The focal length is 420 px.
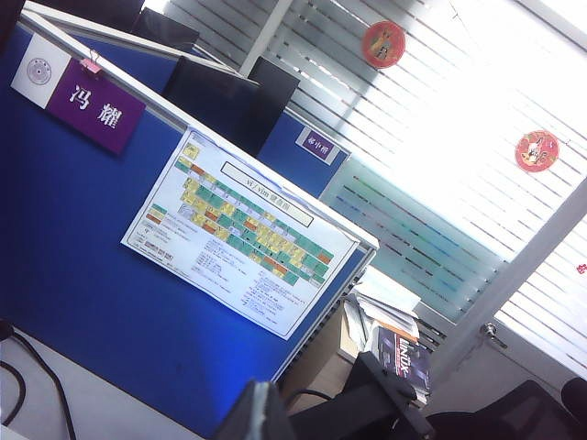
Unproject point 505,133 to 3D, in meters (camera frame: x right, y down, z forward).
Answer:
(0.875, -0.376, 1.792)

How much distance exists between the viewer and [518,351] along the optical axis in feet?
6.554

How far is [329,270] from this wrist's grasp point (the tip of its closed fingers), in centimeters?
52.4

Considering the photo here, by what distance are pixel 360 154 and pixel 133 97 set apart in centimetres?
143.1

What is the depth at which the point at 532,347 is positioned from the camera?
1.982 meters

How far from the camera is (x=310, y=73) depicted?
1.845 meters

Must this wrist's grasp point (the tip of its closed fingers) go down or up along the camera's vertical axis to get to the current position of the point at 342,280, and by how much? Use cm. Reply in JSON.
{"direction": "down", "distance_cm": 5.0}

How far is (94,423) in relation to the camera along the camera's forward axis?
62.8cm

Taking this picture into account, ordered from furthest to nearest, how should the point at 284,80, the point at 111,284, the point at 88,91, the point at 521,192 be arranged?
the point at 521,192, the point at 284,80, the point at 111,284, the point at 88,91

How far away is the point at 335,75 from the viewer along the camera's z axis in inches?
72.26

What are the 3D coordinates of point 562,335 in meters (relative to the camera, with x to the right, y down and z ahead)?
(1.213, 0.530, 1.942)

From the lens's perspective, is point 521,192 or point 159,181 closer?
point 159,181

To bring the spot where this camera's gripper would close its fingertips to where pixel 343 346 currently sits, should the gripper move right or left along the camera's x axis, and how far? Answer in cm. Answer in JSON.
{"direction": "right", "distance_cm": 17.1}

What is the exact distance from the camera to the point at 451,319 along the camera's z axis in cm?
204.5

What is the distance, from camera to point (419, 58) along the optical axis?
1.774 metres

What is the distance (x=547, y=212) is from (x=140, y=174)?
180.7 centimetres

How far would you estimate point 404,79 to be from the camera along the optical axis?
5.908ft

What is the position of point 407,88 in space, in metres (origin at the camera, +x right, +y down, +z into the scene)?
(0.460, -0.576, 1.810)

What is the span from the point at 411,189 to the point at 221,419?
144.5 centimetres

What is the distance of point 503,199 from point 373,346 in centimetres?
88.3

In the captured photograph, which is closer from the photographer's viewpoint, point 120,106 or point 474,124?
point 120,106

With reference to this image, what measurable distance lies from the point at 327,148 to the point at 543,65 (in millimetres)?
935

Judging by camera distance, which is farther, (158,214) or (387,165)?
(387,165)

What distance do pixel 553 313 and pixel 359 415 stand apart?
1937mm

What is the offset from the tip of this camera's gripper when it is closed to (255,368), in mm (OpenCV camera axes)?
(-65, 201, 578)

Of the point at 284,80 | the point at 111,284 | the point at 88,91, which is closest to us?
the point at 88,91

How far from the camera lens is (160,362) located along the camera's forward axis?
68.4cm
